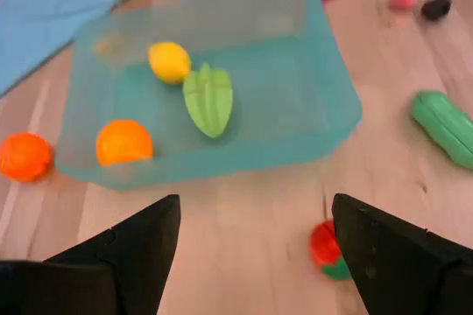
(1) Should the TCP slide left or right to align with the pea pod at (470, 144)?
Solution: Confirmed: right.
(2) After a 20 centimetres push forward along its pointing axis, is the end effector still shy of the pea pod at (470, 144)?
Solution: No.
